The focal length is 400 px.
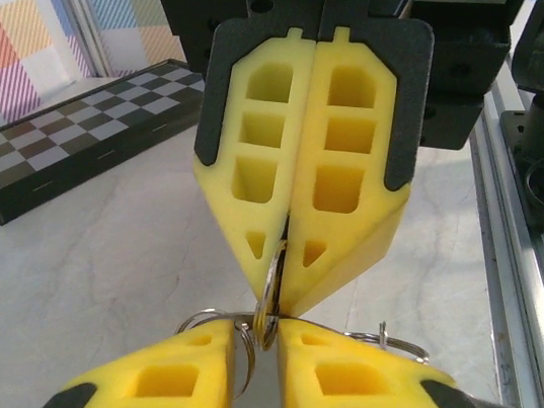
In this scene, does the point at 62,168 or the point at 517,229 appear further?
the point at 62,168

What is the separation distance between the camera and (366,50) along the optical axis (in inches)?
3.67

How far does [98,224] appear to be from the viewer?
40.6 centimetres

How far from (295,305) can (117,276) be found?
296 mm

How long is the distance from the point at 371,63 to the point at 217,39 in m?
0.039

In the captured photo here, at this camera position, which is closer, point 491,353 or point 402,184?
point 402,184

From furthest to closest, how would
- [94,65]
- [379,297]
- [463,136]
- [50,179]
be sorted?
[94,65] → [50,179] → [379,297] → [463,136]

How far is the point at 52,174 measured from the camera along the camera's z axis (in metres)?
0.440

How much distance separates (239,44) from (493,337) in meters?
0.259

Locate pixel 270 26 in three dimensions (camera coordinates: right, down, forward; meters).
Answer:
(0.000, -0.045, 0.099)

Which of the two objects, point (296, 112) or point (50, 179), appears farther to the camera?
point (50, 179)

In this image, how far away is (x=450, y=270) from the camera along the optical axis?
1.022 ft

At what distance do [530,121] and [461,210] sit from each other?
0.106 meters

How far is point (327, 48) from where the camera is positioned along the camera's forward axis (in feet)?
0.309

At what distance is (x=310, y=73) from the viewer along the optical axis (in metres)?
0.093

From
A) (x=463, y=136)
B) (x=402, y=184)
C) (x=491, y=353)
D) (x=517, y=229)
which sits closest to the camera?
(x=402, y=184)

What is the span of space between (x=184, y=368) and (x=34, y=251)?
0.383 m

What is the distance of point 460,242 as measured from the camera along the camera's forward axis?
0.332 m

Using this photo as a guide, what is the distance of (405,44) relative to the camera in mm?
92

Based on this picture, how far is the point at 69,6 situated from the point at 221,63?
0.845 meters

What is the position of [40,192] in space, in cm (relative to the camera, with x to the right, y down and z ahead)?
(-26.5, -1.3, 43.9)

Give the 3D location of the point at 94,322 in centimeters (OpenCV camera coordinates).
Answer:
(-14.0, 9.4, 30.9)

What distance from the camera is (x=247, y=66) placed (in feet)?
0.319
